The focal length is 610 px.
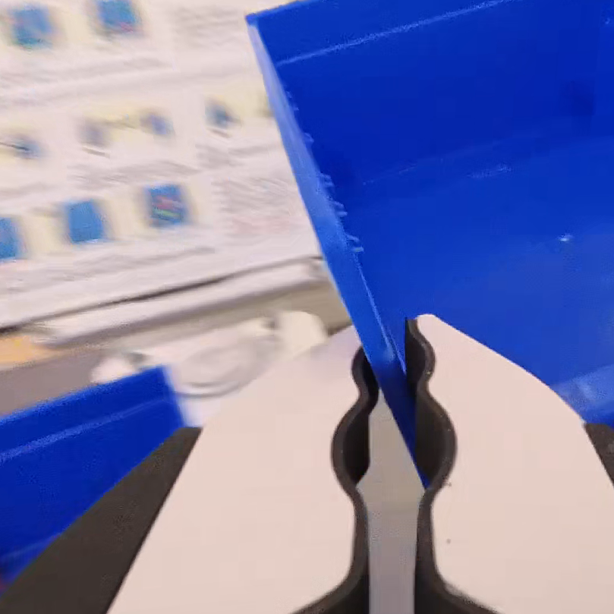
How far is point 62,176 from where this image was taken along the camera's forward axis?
0.479m

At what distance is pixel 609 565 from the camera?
6.5 cm

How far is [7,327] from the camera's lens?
468 mm

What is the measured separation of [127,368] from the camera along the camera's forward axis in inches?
25.88

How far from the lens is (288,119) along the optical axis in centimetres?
19.0

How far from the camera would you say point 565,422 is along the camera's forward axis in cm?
8.9

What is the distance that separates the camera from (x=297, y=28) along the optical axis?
336mm
